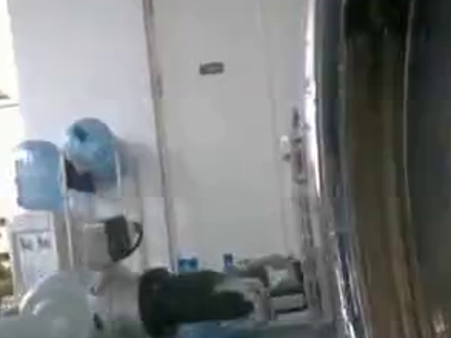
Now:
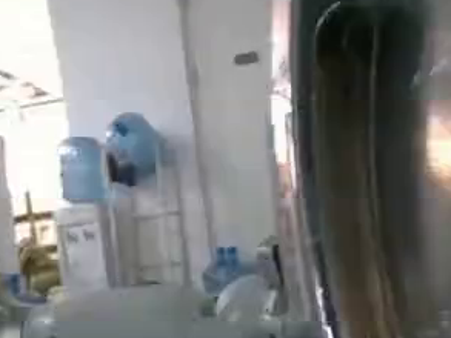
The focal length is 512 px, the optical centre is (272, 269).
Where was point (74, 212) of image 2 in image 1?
[29, 219]
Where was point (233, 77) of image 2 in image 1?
[198, 87]
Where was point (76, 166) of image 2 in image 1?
[32, 171]
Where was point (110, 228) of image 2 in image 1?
[66, 236]
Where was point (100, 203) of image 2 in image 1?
[57, 210]
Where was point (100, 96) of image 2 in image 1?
[59, 100]
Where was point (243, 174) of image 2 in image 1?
[206, 185]
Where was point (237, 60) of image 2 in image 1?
[203, 70]
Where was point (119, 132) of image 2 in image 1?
[78, 138]
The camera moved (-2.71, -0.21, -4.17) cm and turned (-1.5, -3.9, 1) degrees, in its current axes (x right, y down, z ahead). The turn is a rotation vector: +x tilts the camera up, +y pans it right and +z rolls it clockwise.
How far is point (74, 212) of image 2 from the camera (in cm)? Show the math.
Same point in image 1: (29, 219)
Lens distortion: small
Without the rotation = (29, 219) rotated by (1.5, 3.9, -1) degrees = (69, 211)
Parallax in x = 69 - 74 = -5 px, too small to triangulate
Estimated depth ≈ 343.1 cm
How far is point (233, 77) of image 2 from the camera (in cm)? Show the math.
Same point in image 1: (198, 87)
Lens distortion: small
Without the rotation = (198, 87) rotated by (1.5, 3.9, -1) degrees = (229, 74)
Parallax in x = 229 - 233 = -4 px, too small to triangulate
Estimated depth ≈ 382.7 cm
